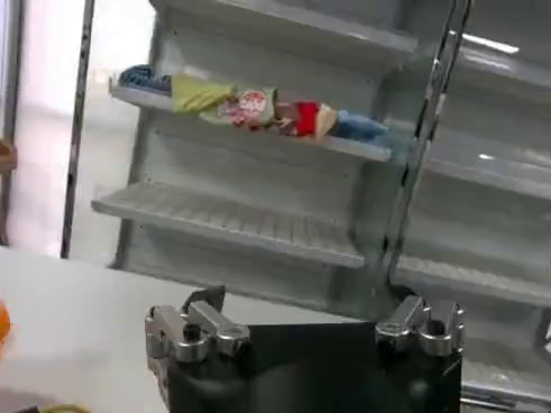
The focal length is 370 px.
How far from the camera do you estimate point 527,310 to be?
1.495 m

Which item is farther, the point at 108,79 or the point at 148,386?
the point at 108,79

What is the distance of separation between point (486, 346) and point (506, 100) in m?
0.997

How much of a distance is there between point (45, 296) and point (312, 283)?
3.847 feet

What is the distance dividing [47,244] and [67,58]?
0.890m

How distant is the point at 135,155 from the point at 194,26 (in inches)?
21.82

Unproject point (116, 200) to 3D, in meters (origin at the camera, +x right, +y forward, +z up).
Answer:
(-0.529, 1.261, 0.020)

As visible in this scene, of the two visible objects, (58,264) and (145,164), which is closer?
(58,264)

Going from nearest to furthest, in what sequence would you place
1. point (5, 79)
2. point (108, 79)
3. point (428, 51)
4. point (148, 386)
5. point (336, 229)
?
point (148, 386), point (428, 51), point (108, 79), point (336, 229), point (5, 79)

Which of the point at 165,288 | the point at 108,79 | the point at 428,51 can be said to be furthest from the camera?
the point at 108,79

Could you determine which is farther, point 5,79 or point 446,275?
point 5,79

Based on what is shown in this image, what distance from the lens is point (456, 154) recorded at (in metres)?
1.242

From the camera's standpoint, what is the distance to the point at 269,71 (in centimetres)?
148.0

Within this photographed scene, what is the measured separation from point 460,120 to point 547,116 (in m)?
0.306

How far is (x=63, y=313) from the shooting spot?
0.498 metres

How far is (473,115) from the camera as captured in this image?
4.059 feet

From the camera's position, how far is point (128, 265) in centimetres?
158.6

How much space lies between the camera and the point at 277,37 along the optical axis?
1.351 metres

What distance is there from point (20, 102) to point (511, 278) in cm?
222.0

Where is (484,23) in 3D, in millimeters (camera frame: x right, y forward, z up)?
(620, 1075, 544)

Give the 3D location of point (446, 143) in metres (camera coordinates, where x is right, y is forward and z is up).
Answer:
(0.581, 1.238, 0.215)

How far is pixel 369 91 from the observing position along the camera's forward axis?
1.471m

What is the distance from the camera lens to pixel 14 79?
1738 millimetres
